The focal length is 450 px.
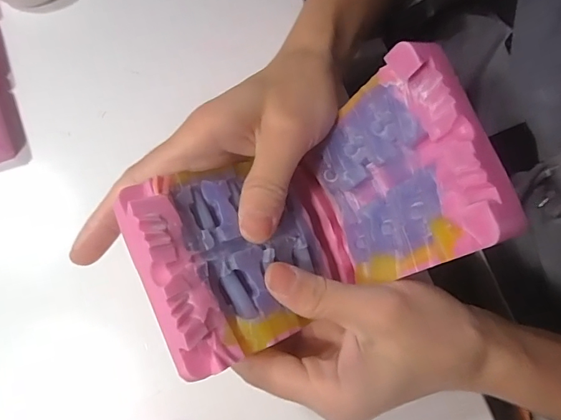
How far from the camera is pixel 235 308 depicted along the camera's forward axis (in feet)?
0.592

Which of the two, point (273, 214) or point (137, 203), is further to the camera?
point (273, 214)

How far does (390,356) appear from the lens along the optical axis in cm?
17.8

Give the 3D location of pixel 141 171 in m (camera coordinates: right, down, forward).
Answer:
(-0.059, -0.016, 0.189)

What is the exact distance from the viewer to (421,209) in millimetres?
182

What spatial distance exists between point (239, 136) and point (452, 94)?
0.280 feet

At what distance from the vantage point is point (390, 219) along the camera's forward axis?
200 millimetres

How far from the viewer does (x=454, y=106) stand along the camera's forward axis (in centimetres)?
16.1

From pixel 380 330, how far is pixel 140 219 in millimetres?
103

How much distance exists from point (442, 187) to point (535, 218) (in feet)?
0.706

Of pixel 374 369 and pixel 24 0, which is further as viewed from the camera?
pixel 24 0

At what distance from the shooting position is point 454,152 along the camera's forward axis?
0.529 feet

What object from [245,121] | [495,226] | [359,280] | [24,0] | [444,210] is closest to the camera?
[495,226]

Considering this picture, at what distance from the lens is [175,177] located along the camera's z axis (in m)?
0.189

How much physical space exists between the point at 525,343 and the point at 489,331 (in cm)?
2.3

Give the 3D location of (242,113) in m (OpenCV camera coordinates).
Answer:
(-0.016, -0.041, 0.188)

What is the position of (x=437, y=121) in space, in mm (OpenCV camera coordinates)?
(59, -33, 169)

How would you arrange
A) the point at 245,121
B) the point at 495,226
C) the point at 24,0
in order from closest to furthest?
the point at 495,226
the point at 245,121
the point at 24,0

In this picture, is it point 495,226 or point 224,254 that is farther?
point 224,254

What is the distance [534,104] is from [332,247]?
6.10 inches

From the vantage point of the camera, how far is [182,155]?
0.187 metres

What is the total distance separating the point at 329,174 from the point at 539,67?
0.456ft

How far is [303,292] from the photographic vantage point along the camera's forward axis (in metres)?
0.189
